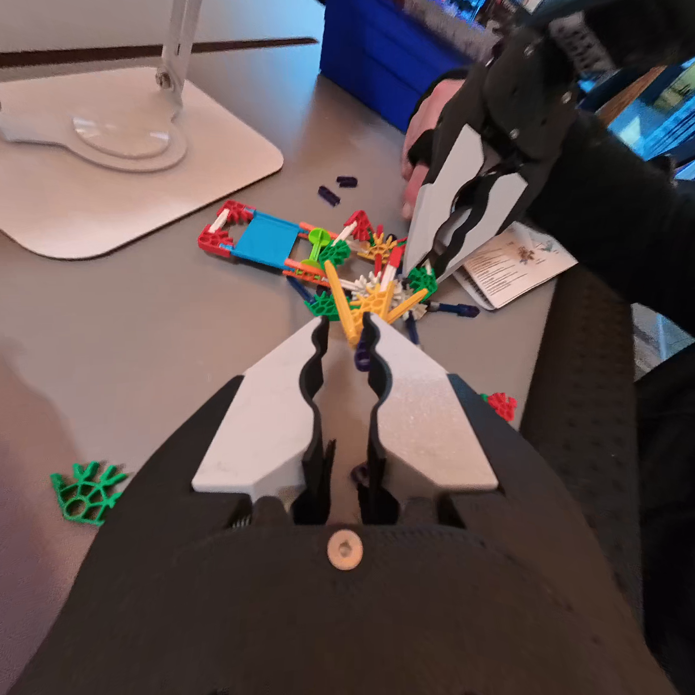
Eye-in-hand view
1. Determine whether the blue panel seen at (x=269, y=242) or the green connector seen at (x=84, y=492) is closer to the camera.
the green connector
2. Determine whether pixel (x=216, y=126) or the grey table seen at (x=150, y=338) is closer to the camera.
the grey table seen at (x=150, y=338)
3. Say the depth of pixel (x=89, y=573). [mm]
50mm
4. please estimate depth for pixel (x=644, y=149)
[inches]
161.6in
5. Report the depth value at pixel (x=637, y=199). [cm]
32.1cm
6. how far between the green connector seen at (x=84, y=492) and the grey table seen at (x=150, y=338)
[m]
0.082m
